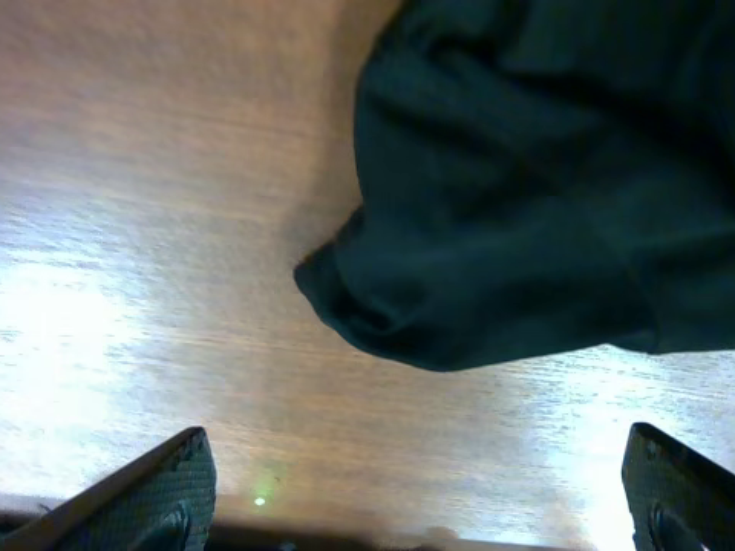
[request] Needed: the hand-frame displacement taking the fingertips to the fabric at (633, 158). (in cm)
[reply] Right: 8.7 cm; up: 2.6 cm; forward: 13.5 cm.
